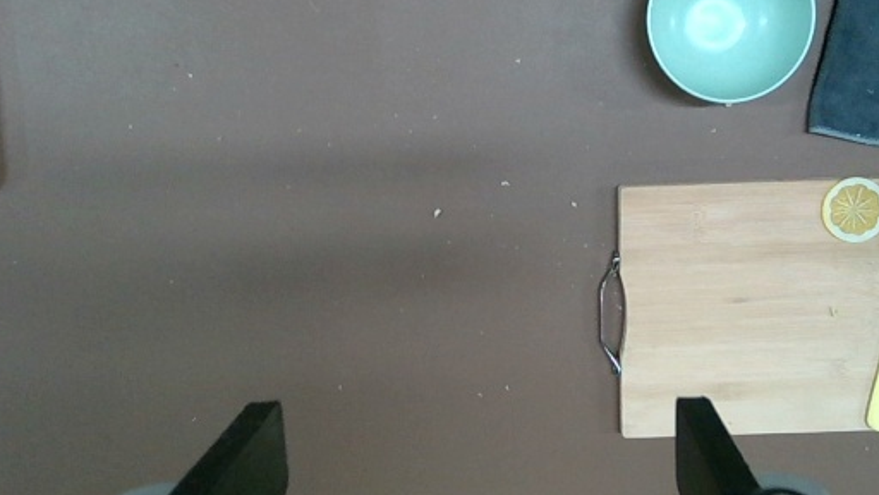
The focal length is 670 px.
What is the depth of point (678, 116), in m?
0.582
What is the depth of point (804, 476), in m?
0.625
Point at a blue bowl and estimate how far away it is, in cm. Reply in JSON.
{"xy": [733, 0], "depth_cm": 55.5}
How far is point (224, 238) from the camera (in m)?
0.597
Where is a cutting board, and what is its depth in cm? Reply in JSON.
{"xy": [756, 311], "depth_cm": 59.5}
